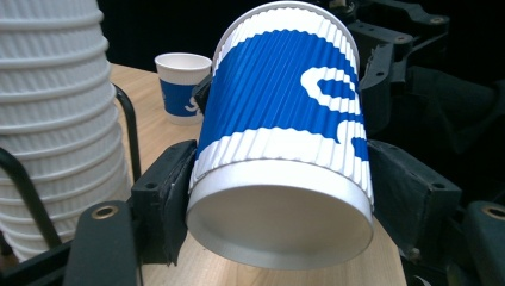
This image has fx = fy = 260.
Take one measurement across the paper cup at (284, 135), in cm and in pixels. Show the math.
Actual size ~ 4.9 cm
Edge pixels: (200, 135), (365, 135)
Size in the image = 365 - 200 = 165 px
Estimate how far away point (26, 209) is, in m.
0.140
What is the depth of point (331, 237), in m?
0.074
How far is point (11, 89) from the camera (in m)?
0.108
